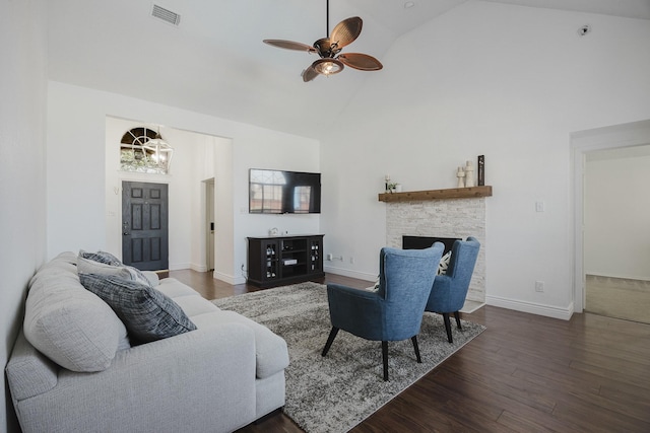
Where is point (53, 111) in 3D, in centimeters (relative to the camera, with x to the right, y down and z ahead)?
(-320, -125, 354)

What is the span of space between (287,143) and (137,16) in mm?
3077

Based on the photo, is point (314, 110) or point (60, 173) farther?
point (314, 110)

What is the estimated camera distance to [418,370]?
222cm

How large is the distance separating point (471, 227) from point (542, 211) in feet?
2.75

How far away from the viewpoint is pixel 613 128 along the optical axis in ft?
10.6

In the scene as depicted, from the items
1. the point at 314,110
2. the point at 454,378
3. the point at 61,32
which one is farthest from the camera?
the point at 314,110

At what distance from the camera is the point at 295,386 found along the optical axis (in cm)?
201

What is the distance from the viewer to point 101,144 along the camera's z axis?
3.83m

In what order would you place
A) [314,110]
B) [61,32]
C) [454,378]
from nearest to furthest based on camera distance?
[454,378] → [61,32] → [314,110]

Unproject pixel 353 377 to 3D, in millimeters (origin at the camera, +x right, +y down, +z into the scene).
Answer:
(204, 1137, 2111)

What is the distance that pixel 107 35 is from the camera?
10.9 ft

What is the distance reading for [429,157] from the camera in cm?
465

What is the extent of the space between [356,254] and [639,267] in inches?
199

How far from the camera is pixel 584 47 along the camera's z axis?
3.26 m

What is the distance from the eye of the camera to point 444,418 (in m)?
1.72

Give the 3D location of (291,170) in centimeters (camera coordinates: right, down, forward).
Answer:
(-66, -91, 598)

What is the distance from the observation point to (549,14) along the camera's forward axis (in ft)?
11.4

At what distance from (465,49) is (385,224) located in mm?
2835

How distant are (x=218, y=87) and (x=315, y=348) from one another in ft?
12.7

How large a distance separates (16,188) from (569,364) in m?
3.58

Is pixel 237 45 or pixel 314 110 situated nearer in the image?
pixel 237 45
